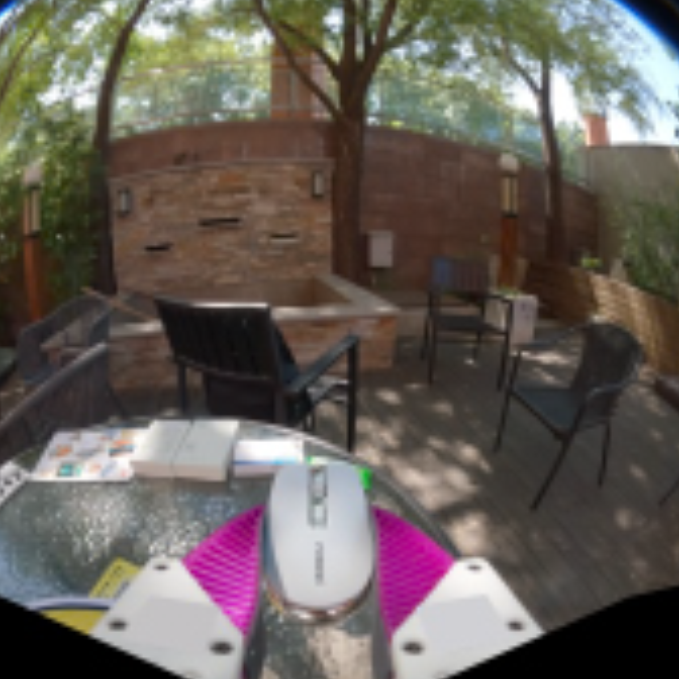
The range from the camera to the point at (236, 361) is 1.01 m.
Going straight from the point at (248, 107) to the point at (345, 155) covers 1.38 m.
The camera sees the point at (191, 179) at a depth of 3.49 m.
